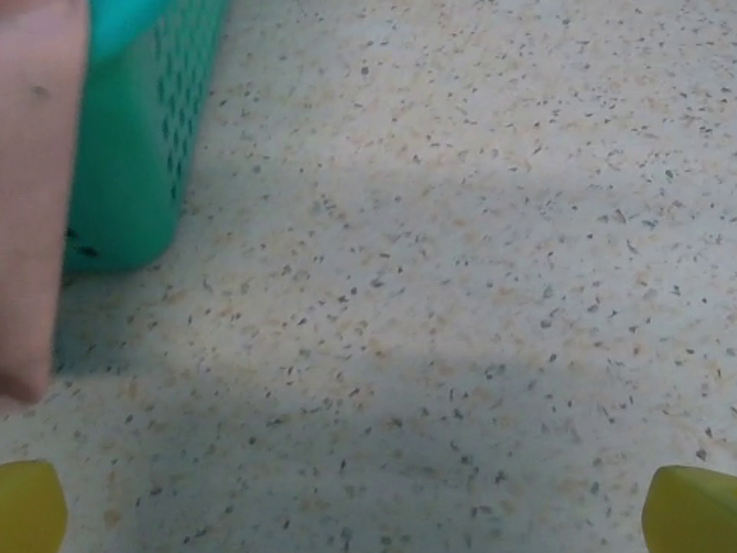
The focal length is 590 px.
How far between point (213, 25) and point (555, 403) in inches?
7.54

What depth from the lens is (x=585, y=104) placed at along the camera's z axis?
23.6cm

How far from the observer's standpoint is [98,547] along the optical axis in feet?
0.481

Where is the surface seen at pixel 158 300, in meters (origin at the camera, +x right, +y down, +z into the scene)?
(-0.068, 0.008, 0.189)

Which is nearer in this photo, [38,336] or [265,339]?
[38,336]

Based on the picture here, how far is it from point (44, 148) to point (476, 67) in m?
0.196

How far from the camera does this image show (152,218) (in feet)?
0.581

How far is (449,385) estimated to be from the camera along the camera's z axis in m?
0.170

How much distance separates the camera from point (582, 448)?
15.8 centimetres

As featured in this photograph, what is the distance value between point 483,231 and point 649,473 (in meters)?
0.088

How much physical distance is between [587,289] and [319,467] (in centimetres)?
9.8

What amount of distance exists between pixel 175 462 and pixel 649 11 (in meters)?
0.271

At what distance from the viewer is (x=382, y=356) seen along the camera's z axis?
175 millimetres

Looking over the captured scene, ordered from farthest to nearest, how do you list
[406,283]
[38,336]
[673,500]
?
1. [406,283]
2. [38,336]
3. [673,500]

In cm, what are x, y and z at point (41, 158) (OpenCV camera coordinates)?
(-5.5, -2.0, 9.6)

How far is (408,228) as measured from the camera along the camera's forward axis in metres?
0.203

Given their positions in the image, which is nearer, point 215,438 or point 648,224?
point 215,438

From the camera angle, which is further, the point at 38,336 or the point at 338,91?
the point at 338,91

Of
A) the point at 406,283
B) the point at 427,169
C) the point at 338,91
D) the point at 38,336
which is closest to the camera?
the point at 38,336

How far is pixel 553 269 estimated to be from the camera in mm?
192

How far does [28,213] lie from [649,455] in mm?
156

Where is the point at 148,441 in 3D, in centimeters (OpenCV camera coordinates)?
(-6.2, 4.6, 16.2)

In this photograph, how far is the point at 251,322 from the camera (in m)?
0.183
